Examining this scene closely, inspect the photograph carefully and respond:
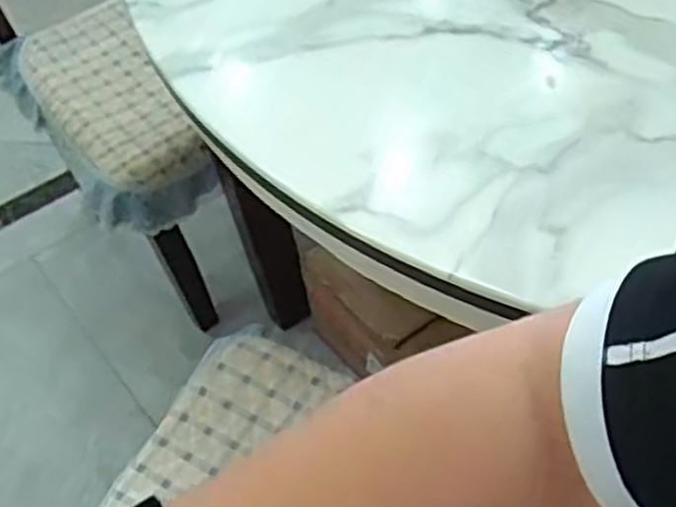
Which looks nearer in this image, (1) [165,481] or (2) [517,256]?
(2) [517,256]

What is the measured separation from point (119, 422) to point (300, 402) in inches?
24.42

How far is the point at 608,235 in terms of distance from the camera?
55.8cm

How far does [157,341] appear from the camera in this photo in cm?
152.5

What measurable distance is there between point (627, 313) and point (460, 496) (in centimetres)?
10.0

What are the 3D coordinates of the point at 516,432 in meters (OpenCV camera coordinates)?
(0.073, 0.073, 0.307)

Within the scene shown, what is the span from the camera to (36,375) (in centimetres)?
148.1

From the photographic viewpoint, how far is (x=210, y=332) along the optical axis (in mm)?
1528

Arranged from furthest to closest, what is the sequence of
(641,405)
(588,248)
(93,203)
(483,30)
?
(93,203)
(483,30)
(588,248)
(641,405)

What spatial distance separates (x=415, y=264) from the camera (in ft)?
1.853

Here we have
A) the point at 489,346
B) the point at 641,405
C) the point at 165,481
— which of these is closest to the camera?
the point at 641,405

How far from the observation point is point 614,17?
0.715 meters

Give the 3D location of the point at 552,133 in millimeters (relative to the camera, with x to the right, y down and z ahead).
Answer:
(175, -97, 627)

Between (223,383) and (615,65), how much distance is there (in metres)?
0.543

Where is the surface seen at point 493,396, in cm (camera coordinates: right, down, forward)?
(6.4, 5.8, 30.9)

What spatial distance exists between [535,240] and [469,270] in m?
0.059

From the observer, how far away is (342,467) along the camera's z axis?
1.049 feet

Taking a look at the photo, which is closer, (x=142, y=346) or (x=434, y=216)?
(x=434, y=216)

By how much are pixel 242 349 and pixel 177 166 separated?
1.315ft

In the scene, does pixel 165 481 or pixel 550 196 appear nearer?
pixel 550 196

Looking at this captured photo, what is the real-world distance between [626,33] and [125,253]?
4.015ft

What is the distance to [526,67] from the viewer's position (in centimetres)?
68.1

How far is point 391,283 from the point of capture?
60.1 cm
